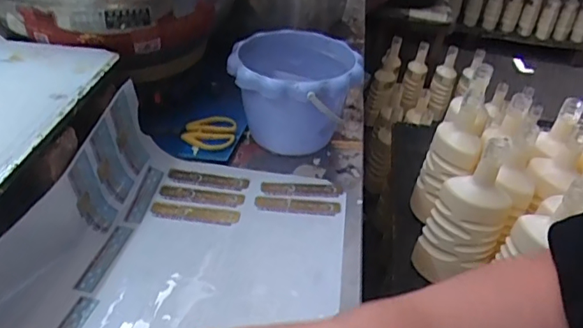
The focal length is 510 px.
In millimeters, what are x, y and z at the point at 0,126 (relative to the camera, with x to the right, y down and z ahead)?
(-234, -30, 411)

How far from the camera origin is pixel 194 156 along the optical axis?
608mm

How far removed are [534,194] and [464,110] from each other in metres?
0.17

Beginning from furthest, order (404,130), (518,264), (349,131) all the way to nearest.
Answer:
(404,130), (349,131), (518,264)

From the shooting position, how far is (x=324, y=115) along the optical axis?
1.848ft

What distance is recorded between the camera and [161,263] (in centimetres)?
47.6

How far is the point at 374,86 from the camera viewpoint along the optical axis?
189.0cm

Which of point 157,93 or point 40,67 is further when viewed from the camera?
point 157,93

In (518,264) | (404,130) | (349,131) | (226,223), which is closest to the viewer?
(518,264)

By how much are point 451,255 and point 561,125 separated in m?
0.30

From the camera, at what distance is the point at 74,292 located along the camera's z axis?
44.7cm

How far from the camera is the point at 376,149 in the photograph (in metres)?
1.53

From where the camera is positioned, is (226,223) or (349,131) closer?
(226,223)

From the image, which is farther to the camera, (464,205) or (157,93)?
(464,205)

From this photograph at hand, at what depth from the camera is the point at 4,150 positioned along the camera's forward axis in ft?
1.27

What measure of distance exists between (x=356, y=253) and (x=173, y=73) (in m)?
0.33

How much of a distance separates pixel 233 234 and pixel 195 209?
5.6 centimetres

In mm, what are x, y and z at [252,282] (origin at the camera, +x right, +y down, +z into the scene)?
(-35, 109, 469)

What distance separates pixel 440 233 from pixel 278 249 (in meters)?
0.37

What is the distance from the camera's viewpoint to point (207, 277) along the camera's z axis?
0.47 meters

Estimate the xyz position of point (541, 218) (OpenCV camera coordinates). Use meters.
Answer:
(0.344, 0.075, 0.704)

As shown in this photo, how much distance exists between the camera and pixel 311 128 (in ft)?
1.91

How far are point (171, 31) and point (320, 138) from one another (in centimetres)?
20.5
